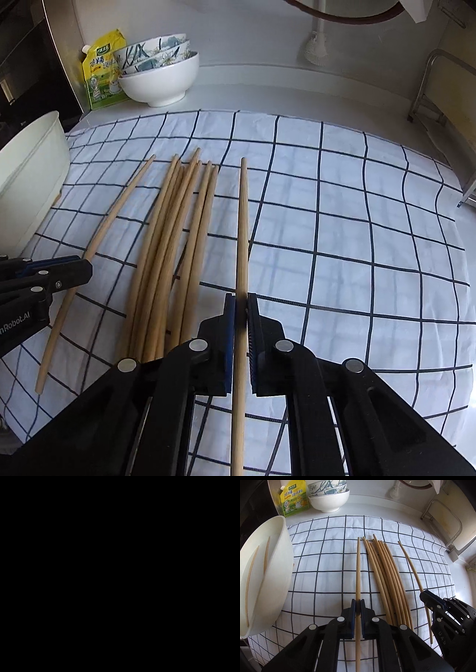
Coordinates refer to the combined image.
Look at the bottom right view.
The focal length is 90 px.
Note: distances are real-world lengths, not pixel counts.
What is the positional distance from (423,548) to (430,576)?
0.095m

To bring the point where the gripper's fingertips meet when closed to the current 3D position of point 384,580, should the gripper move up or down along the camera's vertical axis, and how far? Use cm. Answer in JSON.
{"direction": "up", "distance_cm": 3.2}

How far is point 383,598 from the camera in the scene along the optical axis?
0.470ft

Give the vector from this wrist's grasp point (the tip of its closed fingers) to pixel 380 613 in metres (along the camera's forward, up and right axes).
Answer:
(0.008, -0.022, 0.039)

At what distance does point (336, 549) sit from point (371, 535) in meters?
0.091

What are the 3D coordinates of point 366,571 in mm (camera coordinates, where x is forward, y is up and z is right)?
(163, 13, 15)

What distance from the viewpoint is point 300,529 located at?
18.7 centimetres

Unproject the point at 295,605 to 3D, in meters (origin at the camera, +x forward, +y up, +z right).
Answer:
(0.127, -0.047, -0.110)

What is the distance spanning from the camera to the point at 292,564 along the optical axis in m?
0.140

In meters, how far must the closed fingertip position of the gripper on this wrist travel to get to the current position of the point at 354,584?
0.033

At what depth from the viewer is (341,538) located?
185 mm

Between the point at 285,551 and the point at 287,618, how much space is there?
0.380ft

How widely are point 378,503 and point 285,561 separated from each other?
402mm

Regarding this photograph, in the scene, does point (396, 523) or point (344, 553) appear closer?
point (344, 553)

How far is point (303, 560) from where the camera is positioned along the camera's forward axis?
16.0 centimetres

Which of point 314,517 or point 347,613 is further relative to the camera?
point 314,517

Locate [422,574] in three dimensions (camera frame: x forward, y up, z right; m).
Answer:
(0.175, 0.010, 0.154)

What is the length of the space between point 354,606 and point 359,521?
20.3cm

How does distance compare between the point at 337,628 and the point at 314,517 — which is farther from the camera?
the point at 314,517

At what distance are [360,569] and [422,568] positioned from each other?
0.519 ft

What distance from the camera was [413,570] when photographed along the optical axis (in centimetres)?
15.5

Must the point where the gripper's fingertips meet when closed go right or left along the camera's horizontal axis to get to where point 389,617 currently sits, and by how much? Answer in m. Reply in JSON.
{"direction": "right", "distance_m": 0.052}

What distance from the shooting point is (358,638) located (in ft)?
0.361

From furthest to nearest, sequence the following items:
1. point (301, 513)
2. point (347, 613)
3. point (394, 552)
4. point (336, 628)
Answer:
point (301, 513)
point (394, 552)
point (347, 613)
point (336, 628)

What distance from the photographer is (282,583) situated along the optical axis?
3.96 inches

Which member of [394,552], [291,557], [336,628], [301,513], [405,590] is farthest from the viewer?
[301,513]

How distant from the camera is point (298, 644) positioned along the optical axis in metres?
0.043
